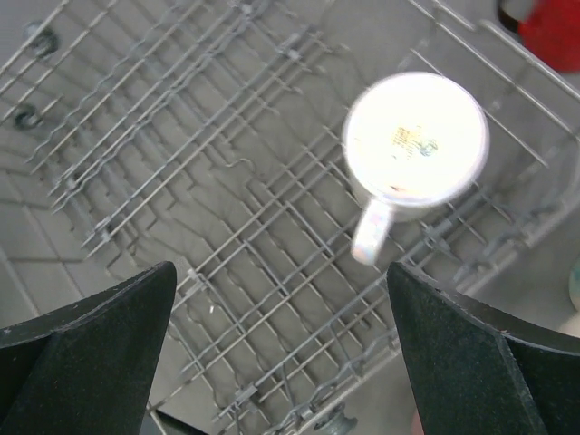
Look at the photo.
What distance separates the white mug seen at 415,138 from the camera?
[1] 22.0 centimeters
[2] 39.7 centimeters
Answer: [1]
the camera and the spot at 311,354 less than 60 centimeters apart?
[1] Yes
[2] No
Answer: [1]
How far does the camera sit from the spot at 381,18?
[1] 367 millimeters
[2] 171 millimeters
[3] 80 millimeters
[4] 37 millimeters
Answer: [1]
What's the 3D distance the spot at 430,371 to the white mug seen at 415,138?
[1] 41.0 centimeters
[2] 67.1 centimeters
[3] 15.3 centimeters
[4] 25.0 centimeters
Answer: [3]
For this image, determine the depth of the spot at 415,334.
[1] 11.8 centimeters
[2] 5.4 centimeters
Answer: [1]
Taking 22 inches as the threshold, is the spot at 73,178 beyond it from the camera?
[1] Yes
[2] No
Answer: [2]
